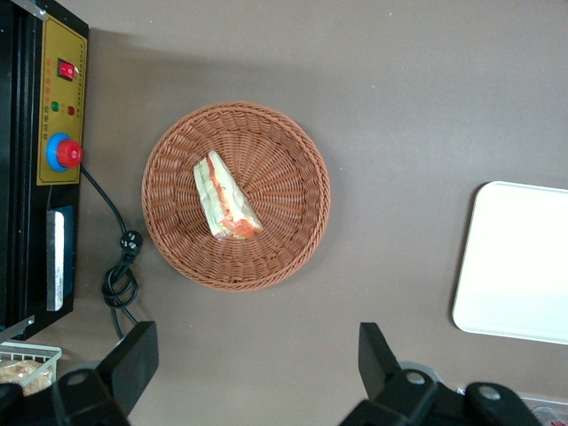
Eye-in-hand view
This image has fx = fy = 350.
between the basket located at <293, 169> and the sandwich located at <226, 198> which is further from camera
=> the basket
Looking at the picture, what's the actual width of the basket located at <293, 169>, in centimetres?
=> about 29.5cm
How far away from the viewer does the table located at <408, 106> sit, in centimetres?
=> about 56.4cm
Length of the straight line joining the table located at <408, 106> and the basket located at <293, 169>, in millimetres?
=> about 216mm
